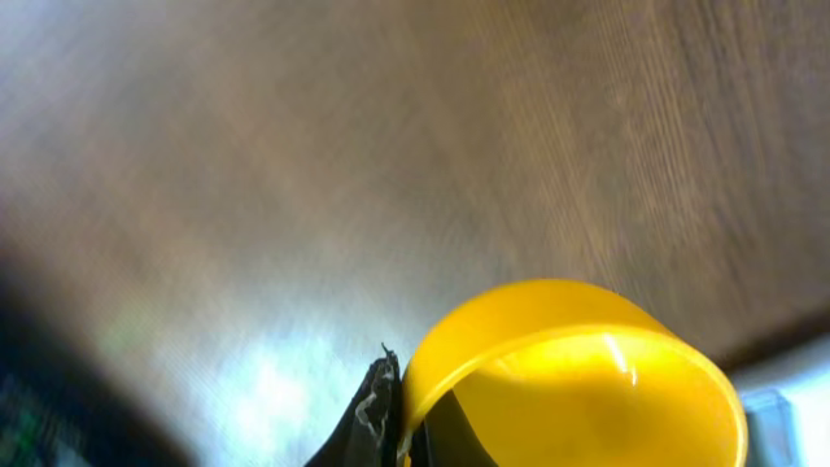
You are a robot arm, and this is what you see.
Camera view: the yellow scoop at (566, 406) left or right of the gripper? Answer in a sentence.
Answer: For alignment with the yellow scoop at (566, 406), the direction of travel is right.
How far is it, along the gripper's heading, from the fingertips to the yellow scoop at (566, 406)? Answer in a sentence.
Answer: Depth-wise, along the approach, the yellow scoop at (566, 406) lies in front of the fingers by 0.9 centimetres.
